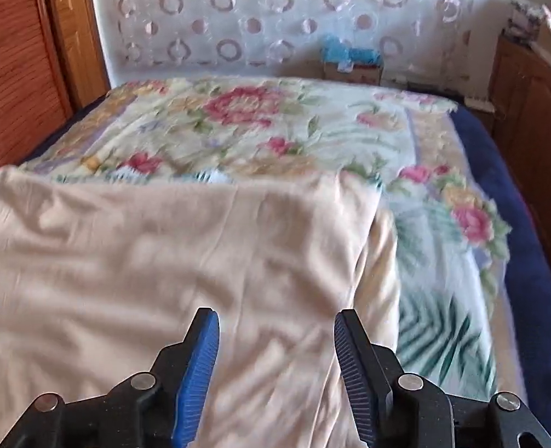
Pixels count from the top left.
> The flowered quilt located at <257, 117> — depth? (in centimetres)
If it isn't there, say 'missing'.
101.6 cm.
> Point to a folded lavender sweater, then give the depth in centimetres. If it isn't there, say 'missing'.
missing
